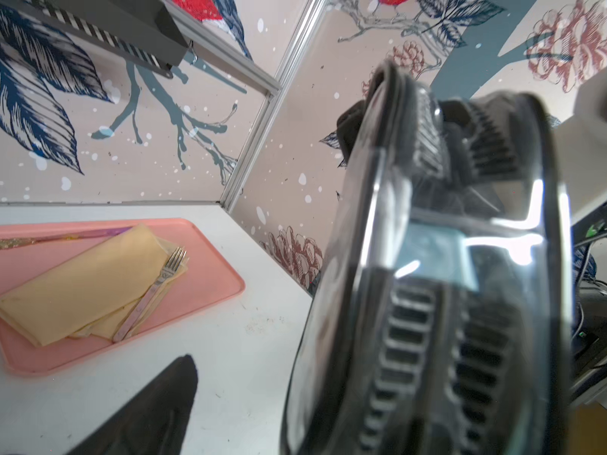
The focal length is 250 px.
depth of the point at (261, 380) I'd estimate 460 mm.
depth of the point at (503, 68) I'd estimate 539 mm.
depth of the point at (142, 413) I'd estimate 70 mm.
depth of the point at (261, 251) I'd estimate 798 mm.
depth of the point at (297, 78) I'd estimate 796 mm.
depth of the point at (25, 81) I'd estimate 438 mm.
